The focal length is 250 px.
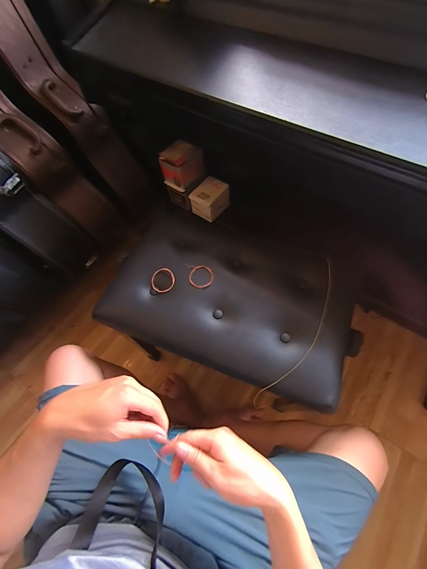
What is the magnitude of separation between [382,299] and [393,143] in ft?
2.725

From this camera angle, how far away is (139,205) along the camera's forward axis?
1.295m

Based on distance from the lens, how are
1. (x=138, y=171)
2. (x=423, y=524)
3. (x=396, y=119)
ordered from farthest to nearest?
(x=138, y=171)
(x=423, y=524)
(x=396, y=119)

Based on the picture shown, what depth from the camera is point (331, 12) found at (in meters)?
0.548

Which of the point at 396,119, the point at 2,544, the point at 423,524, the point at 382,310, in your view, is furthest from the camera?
the point at 382,310

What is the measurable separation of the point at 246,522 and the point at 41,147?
119.7 cm

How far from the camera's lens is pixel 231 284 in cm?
58.3

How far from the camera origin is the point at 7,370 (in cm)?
113.7

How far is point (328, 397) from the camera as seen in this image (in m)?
0.480

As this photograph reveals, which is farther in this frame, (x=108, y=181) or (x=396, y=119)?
(x=108, y=181)

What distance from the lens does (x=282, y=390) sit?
1.602 ft

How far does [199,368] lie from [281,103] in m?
0.884

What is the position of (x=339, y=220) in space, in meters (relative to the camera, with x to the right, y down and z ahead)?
(0.459, -0.235, 0.928)

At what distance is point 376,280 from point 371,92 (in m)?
0.757

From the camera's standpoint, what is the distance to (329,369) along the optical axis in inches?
19.83

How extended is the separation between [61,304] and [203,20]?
45.76 inches

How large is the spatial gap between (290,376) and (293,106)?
51.0cm

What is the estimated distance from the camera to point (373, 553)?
0.754 meters

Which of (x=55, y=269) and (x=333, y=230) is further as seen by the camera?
(x=55, y=269)

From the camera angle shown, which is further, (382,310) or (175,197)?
(175,197)

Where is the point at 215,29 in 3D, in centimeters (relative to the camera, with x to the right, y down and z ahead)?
(0.6, -61.8, 61.6)

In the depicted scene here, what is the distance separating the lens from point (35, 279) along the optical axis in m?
1.041

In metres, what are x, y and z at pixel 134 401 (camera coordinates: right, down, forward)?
(-0.095, 0.141, 0.305)
